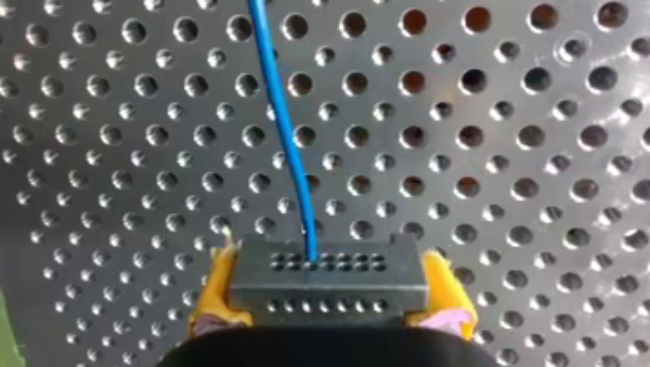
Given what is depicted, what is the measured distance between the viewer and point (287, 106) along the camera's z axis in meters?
0.204

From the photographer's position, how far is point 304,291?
0.352 feet

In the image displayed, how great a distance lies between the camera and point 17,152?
234 mm

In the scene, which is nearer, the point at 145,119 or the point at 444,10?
the point at 444,10

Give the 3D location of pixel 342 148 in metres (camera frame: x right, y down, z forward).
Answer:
(0.007, -0.013, 0.207)

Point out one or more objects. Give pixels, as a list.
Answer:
- single connector (329, 267)

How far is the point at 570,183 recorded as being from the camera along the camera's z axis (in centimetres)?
19.8

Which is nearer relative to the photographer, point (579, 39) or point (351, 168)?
point (579, 39)

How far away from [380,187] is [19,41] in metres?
0.149

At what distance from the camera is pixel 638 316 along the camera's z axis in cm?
21.8

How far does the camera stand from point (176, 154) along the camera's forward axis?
22.1 centimetres

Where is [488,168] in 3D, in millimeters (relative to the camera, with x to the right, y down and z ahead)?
(60, -5, 202)

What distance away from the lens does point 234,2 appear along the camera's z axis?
0.191m

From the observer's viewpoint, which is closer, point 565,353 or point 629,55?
point 629,55

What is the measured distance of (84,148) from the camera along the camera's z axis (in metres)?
0.227

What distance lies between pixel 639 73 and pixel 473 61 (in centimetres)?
5.2

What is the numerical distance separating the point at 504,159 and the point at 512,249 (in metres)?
0.037

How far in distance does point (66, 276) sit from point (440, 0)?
0.208 metres
